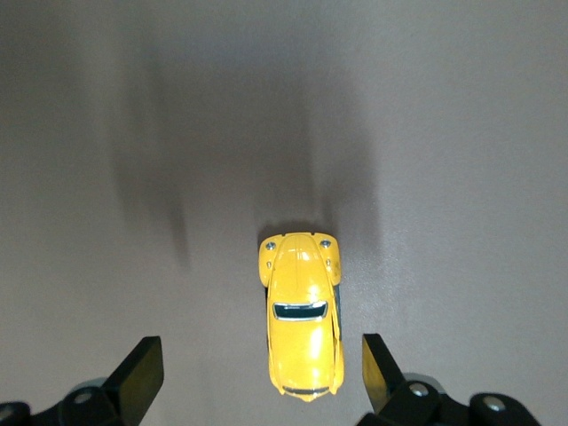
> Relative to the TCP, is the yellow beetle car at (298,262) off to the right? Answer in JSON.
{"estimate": true}
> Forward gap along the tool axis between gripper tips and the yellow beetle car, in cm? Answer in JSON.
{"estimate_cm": 2.0}
